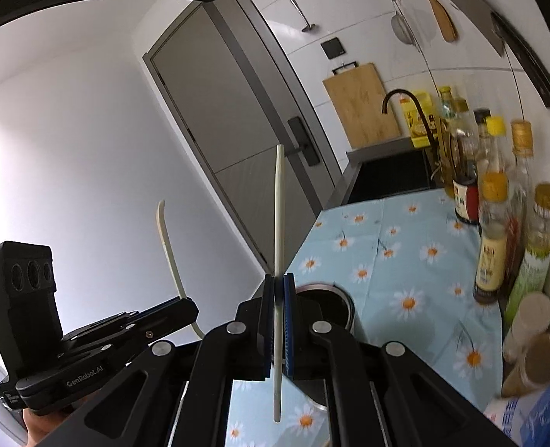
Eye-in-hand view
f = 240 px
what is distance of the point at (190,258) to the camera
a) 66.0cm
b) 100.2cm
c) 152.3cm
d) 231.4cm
c) 152.3cm

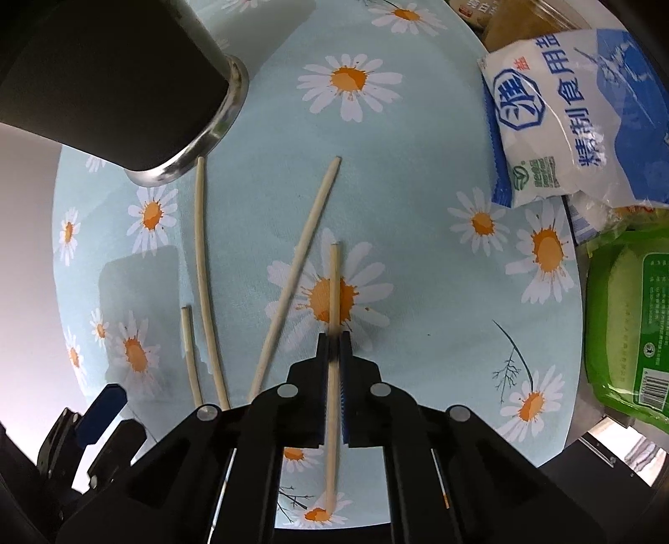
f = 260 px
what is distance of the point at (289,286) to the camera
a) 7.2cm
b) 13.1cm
b) 13.1cm

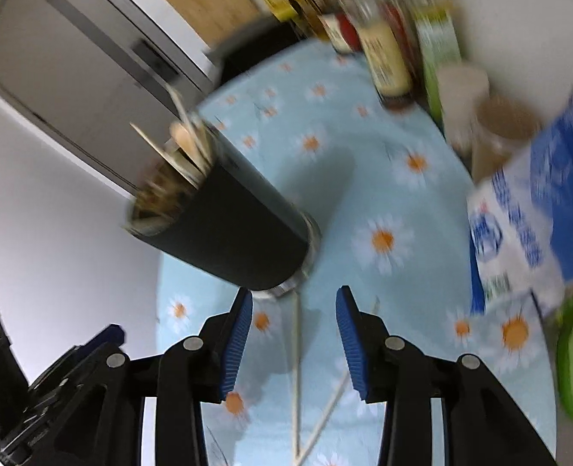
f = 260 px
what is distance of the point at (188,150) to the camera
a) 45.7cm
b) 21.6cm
b) 21.6cm

